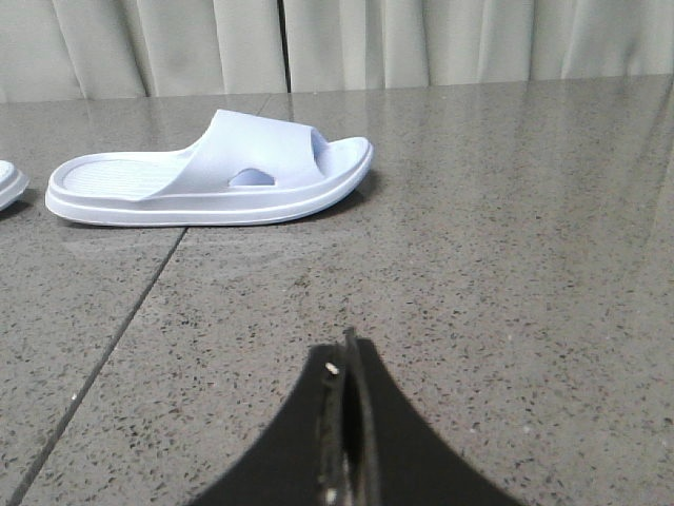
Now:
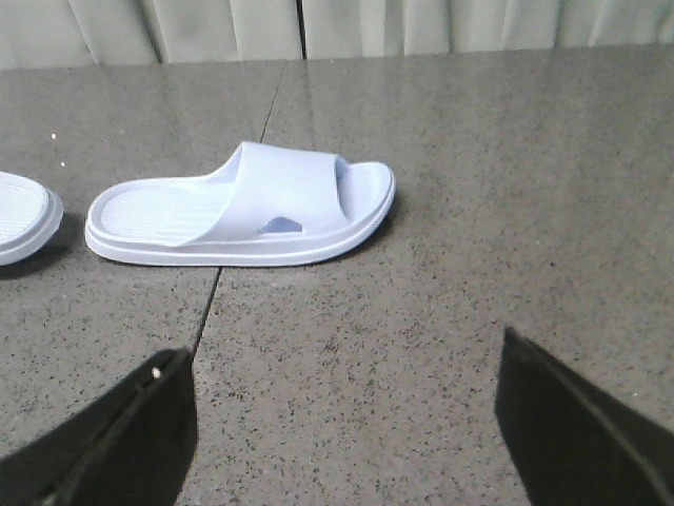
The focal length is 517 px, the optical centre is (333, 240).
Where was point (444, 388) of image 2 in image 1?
[425, 311]
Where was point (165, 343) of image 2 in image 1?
[117, 284]
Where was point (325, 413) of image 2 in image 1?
[290, 335]
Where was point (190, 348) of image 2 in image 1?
[143, 287]
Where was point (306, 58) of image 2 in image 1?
[291, 91]
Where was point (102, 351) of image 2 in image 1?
[45, 292]
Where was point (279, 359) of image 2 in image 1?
[242, 294]
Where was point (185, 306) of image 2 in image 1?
[144, 256]
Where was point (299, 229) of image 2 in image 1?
[271, 182]
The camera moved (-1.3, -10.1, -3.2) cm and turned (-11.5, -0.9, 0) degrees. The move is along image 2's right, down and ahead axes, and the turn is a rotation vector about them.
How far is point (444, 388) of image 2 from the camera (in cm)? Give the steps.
In image 1: (425, 311)
Lens distortion: small
With the camera's turn undone = (425, 311) rotated by (11.5, 0.9, 0) degrees = (433, 207)
Shift in y = 207 − 388 = -181 px
Pixels from centre = 207 − 240 = -33 px
Depth = (focal length × move down − pixels from centre × move ahead) ÷ shift = (517 × (-10.1) − (-33) × (-3.2)) ÷ (-181) = (-5221.7 − 105.6) ÷ (-181) = -5327.3 ÷ (-181) = 29.4 cm
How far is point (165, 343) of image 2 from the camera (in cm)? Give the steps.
In image 1: (117, 284)
Lens distortion: small
With the camera's turn undone = (117, 284) rotated by (11.5, 0.9, 0) degrees = (126, 180)
Shift in y = 180 − 343 = -163 px
Pixels from centre = 180 − 240 = -60 px
Depth = (focal length × move down − pixels from centre × move ahead) ÷ shift = (517 × (-10.1) − (-60) × (-3.2)) ÷ (-163) = (-5221.7 − 192) ÷ (-163) = -5413.7 ÷ (-163) = 33.2 cm
